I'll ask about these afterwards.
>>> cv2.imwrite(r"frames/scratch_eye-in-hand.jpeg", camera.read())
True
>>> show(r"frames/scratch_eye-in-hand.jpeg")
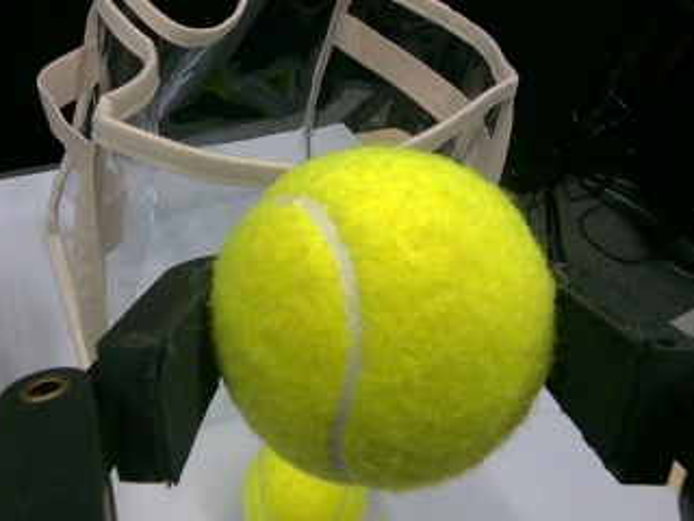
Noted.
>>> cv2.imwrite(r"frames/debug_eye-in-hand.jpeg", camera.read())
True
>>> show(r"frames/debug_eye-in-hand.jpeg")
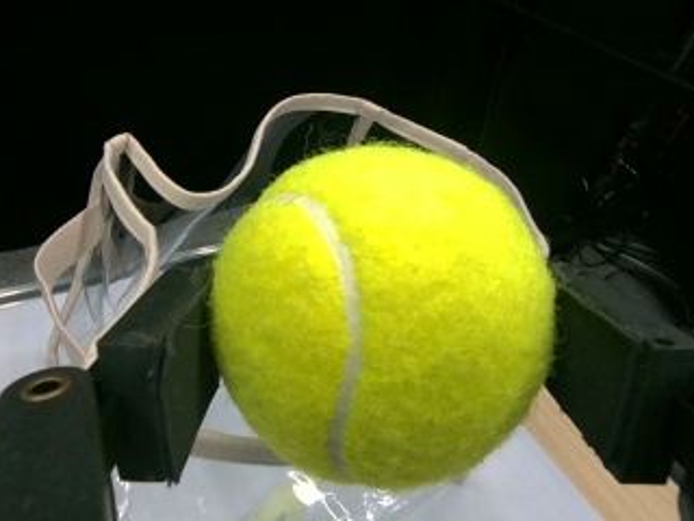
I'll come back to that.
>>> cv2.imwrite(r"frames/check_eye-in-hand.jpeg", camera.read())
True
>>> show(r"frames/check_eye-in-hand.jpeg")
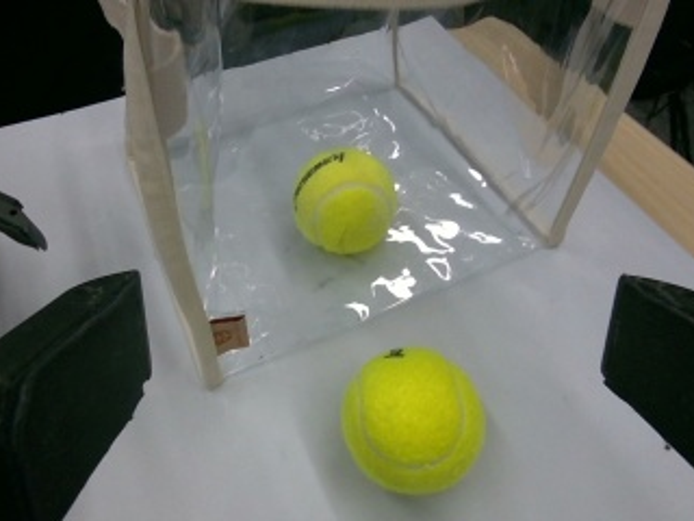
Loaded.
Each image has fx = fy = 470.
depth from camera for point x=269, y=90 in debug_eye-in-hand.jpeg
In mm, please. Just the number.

1167

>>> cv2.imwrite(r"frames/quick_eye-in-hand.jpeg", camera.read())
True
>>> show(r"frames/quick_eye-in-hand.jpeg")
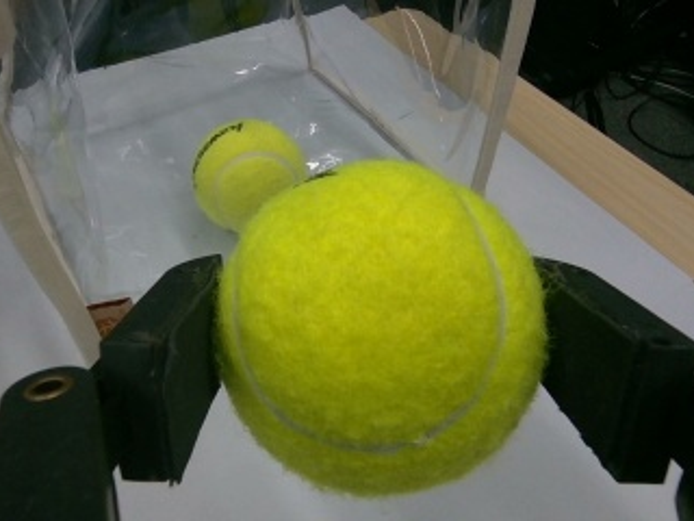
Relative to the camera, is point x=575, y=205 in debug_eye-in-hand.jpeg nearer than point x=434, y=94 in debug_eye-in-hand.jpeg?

nope

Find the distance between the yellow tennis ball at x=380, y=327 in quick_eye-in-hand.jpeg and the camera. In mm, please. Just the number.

59

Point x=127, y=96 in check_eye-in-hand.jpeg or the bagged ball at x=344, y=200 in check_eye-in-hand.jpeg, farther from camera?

bagged ball at x=344, y=200 in check_eye-in-hand.jpeg

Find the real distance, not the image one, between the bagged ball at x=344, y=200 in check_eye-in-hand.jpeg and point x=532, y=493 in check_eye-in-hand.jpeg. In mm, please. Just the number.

182

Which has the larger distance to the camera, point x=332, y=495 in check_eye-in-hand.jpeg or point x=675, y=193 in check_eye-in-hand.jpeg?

point x=675, y=193 in check_eye-in-hand.jpeg

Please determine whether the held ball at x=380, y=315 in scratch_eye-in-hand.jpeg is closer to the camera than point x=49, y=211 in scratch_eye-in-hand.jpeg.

yep

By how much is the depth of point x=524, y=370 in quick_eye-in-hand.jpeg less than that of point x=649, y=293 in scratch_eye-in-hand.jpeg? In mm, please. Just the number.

1386

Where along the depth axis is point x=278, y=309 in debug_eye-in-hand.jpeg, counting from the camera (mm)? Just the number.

60

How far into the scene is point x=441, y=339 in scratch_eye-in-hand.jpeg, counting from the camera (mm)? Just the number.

56

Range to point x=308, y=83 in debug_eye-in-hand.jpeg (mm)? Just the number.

1192

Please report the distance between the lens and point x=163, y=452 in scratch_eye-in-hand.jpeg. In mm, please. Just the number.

66

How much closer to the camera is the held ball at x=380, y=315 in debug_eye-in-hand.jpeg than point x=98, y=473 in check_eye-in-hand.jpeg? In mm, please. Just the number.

182

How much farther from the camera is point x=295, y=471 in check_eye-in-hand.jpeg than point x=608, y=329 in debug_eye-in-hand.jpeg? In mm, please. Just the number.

168

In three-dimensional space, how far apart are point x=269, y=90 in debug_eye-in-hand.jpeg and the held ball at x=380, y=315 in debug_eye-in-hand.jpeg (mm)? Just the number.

1208

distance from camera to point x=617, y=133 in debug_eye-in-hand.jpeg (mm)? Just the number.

1609

